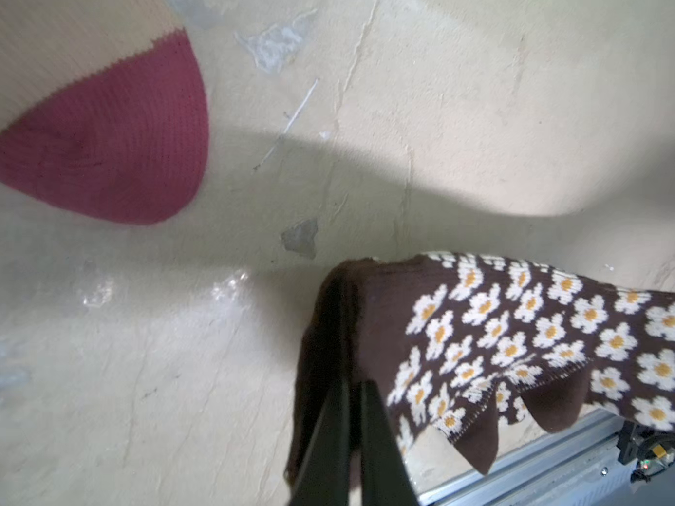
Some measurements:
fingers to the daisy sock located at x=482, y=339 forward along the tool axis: 1.9in
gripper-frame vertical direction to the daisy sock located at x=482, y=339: down
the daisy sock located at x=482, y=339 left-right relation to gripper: right
